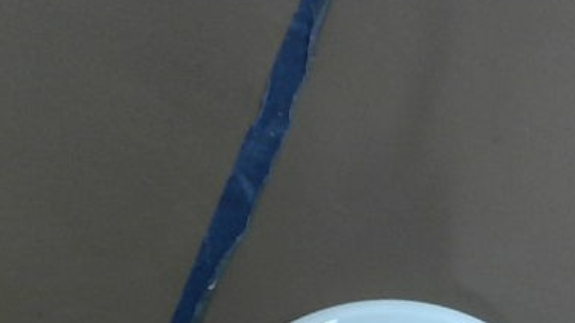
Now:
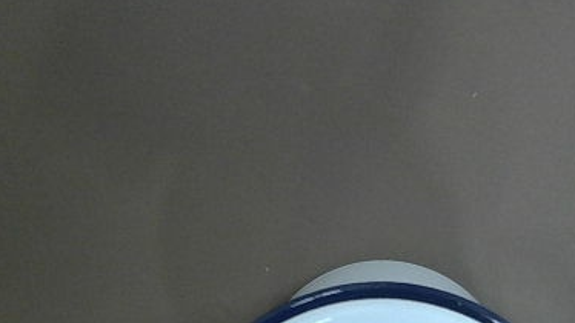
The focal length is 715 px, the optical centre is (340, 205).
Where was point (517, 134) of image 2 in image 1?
out of view
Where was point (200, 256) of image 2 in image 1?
out of view
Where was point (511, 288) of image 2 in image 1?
out of view
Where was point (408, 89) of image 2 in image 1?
out of view
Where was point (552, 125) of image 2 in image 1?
out of view
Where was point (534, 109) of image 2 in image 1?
out of view
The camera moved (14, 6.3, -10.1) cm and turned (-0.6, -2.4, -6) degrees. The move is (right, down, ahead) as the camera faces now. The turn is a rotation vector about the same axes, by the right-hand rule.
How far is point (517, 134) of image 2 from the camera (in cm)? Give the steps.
Same point in image 1: out of view, so can't triangulate
Depth ≈ 27.5 cm
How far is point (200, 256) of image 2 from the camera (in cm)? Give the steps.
Same point in image 1: out of view, so can't triangulate
Depth ≈ 28.1 cm
